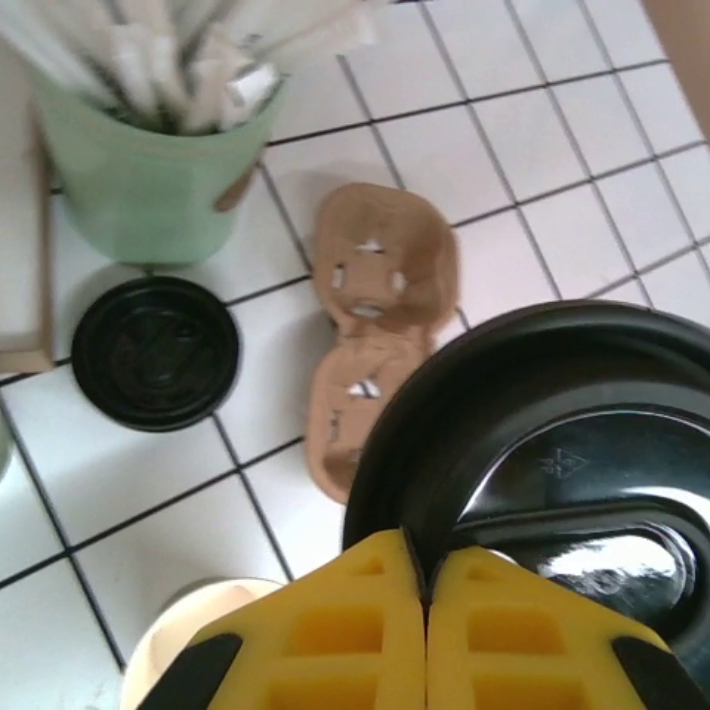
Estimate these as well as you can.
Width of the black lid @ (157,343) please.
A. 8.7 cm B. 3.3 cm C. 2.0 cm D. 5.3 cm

A. 8.7 cm

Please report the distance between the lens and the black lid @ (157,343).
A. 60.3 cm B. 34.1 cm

B. 34.1 cm

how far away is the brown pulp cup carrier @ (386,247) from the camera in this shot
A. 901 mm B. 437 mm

B. 437 mm

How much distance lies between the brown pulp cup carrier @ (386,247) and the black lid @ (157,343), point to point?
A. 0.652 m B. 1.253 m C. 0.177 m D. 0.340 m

C. 0.177 m

